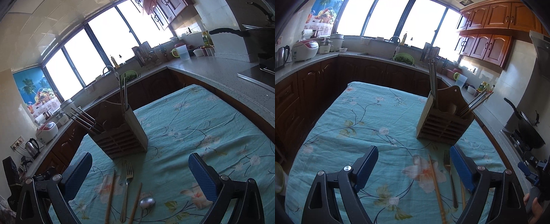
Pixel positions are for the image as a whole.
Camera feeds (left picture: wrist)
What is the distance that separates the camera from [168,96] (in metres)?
0.60

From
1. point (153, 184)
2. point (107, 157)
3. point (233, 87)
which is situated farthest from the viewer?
point (107, 157)

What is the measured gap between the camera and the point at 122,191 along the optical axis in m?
0.24

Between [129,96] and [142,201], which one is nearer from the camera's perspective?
[142,201]

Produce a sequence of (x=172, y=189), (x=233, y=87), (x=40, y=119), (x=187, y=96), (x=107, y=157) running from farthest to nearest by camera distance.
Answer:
1. (x=40, y=119)
2. (x=187, y=96)
3. (x=107, y=157)
4. (x=233, y=87)
5. (x=172, y=189)

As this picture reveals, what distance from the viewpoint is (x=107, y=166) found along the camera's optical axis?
36.1 cm

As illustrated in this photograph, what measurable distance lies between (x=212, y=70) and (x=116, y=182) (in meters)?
0.65

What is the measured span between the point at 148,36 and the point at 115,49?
0.61m

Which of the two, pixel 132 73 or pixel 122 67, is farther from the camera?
pixel 122 67

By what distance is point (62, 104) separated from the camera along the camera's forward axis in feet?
5.56

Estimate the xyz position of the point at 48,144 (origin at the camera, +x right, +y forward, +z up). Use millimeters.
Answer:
(-1051, 1014, -364)

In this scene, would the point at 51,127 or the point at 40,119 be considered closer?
the point at 51,127

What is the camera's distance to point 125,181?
27.2 centimetres

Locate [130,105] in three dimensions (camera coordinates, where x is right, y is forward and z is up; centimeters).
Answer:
(-9.1, 146.4, 8.3)

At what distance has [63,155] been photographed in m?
1.05

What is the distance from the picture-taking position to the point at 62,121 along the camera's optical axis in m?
1.48

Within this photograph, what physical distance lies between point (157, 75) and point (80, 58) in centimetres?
153.5

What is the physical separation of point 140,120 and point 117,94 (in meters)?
0.96

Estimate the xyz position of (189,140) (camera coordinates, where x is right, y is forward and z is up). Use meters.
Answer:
(0.142, 0.286, -0.075)

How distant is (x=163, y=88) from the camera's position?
136.8cm

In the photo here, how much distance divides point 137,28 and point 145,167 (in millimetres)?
2084

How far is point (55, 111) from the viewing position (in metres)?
1.82

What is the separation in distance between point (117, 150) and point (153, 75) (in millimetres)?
1127
